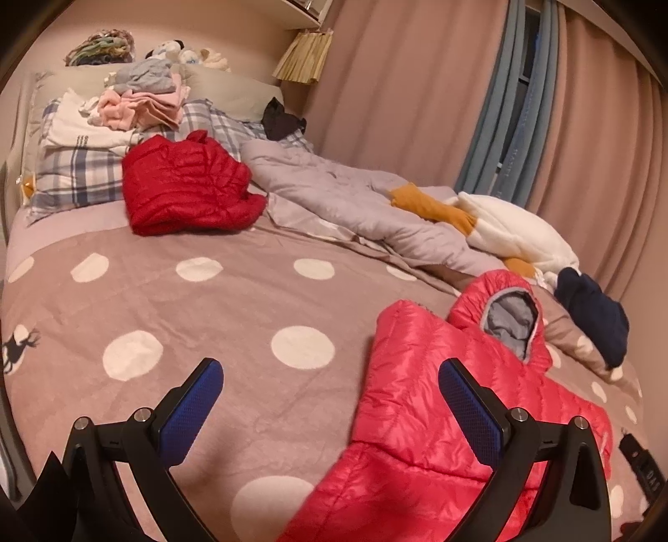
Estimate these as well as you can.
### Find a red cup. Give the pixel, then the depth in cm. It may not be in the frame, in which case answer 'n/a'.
n/a

